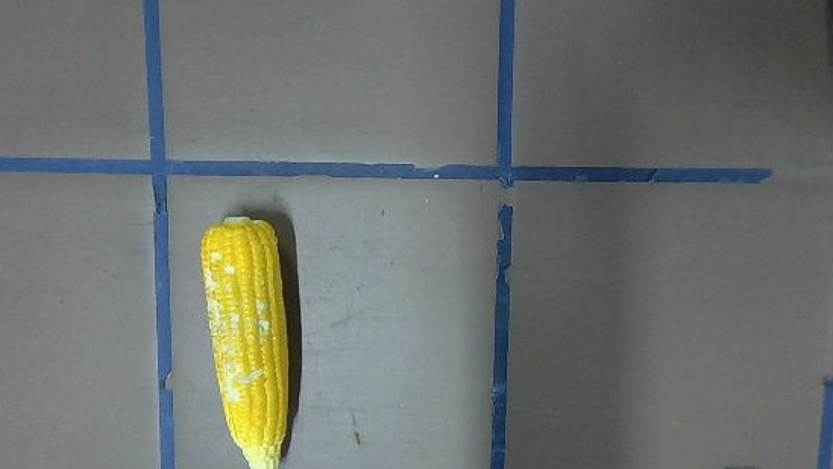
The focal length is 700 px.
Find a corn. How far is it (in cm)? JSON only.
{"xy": [240, 257], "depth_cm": 45.0}
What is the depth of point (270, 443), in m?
0.478
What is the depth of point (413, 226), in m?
0.491
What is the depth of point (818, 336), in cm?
50.2
